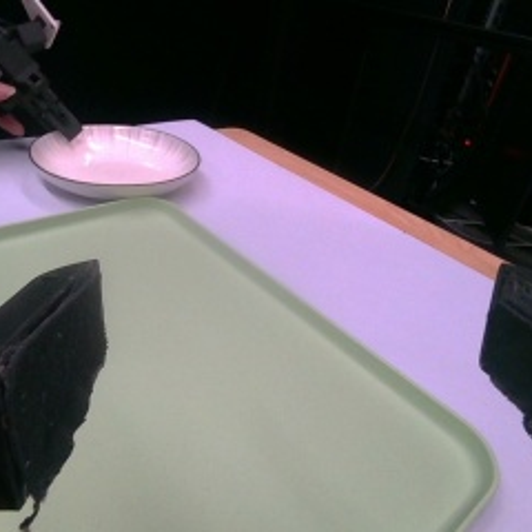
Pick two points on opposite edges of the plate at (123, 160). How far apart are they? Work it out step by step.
Actual size ≈ 17.9 cm
Edges: (34, 161), (198, 161)
Apparent size = 198 − 34 = 164 px
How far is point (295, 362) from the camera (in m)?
0.33
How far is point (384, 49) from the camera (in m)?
1.71
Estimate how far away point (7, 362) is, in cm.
6.3
